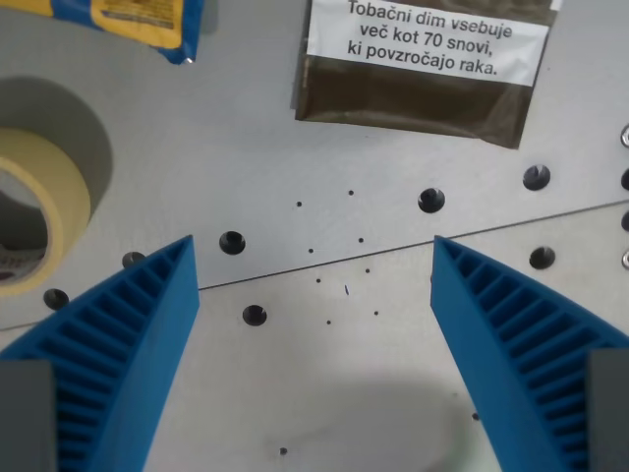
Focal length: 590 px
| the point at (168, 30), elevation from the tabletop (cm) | 2.9 |
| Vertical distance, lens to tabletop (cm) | 37.6 |
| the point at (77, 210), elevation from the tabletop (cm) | 2.2 |
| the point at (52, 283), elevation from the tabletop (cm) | 0.0 |
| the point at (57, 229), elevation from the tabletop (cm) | 5.1 |
